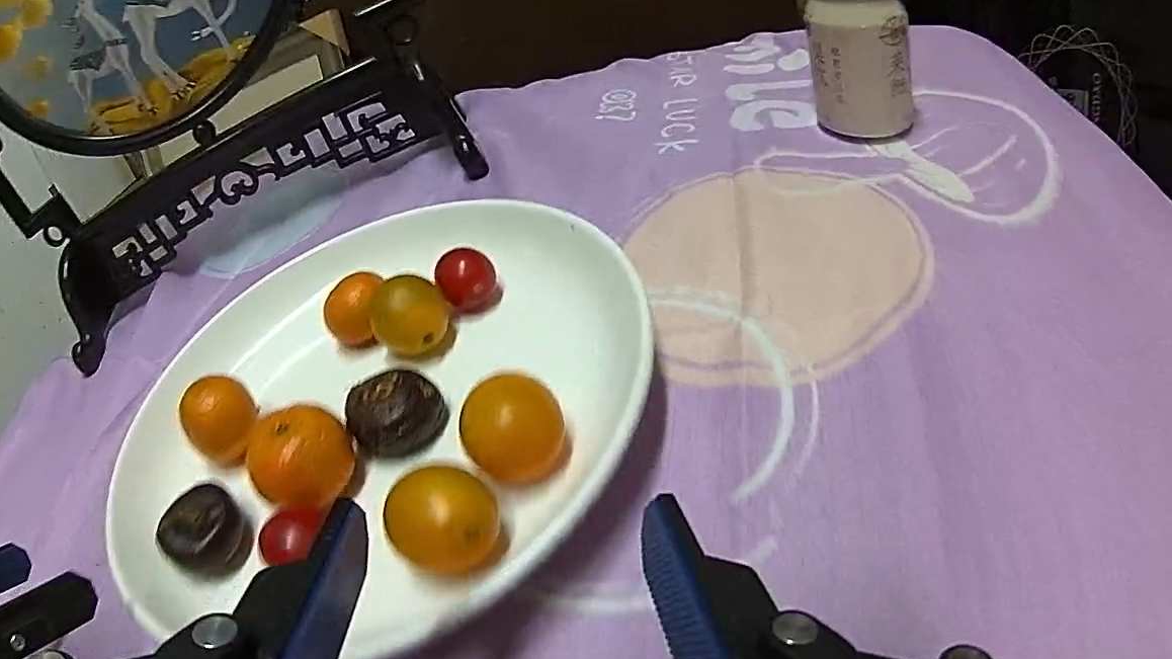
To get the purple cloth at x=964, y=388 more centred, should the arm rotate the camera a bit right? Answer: Yes
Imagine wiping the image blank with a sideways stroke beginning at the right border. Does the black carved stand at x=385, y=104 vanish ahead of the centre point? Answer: No
